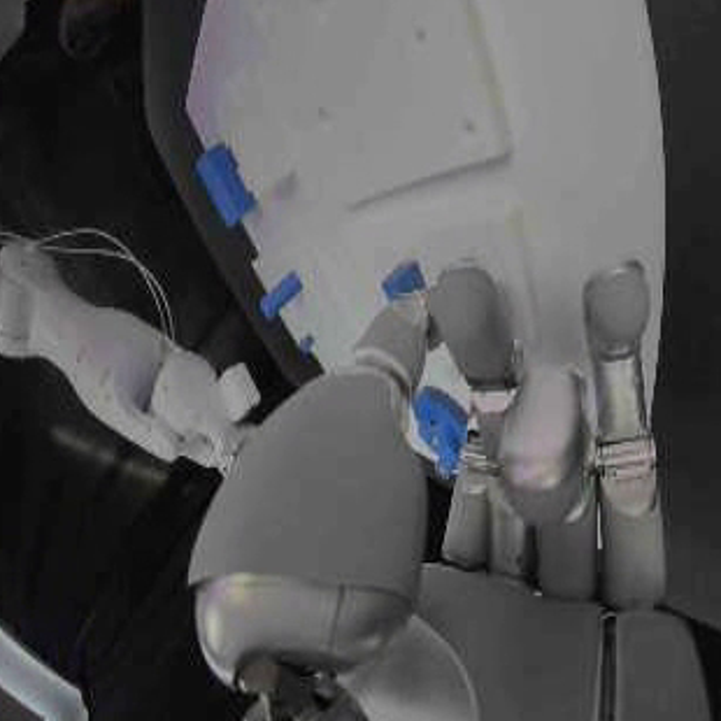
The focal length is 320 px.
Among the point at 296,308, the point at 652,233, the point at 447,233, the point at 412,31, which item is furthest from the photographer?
the point at 296,308

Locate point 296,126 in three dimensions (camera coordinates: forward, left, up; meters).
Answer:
(0.178, 0.044, 0.114)

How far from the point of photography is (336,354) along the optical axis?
324 mm

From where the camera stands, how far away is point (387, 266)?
19.1 cm

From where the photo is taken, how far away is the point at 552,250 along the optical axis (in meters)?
0.107

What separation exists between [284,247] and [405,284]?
15.8cm

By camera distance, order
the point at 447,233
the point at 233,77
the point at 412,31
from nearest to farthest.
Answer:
the point at 412,31 → the point at 447,233 → the point at 233,77

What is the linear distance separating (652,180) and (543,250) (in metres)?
0.049

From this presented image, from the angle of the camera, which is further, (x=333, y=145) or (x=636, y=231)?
(x=333, y=145)

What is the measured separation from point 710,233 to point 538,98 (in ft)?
0.226

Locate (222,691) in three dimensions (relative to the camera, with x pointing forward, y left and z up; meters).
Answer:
(0.743, 0.485, -0.793)

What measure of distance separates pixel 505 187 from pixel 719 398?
11.7 centimetres

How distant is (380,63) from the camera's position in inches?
4.41

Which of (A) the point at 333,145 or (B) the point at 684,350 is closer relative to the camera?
(B) the point at 684,350

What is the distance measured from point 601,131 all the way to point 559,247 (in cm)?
4.1

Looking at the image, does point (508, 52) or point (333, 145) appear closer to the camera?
point (508, 52)

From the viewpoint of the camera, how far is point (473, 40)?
82 millimetres

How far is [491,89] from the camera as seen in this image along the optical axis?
0.292 feet

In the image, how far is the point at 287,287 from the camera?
0.898 ft

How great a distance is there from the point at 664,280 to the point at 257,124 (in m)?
0.256

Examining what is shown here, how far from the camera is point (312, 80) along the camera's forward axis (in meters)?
0.147

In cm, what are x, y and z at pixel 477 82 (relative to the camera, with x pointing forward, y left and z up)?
(8.8, -3.5, 7.7)

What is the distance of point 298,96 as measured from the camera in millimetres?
161
